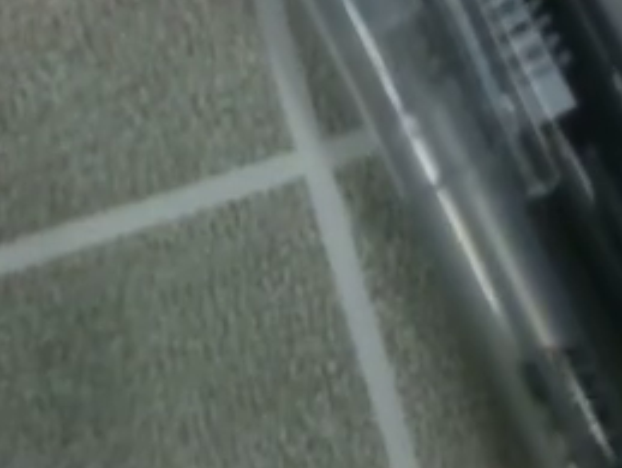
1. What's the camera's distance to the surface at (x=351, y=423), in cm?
13.6 cm
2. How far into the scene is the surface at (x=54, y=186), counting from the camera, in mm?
128 mm
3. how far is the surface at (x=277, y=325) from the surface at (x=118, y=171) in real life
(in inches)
0.8 in
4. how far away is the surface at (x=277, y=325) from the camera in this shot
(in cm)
13.4 cm
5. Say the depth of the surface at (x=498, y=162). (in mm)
134 mm
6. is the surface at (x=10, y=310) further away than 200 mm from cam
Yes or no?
no
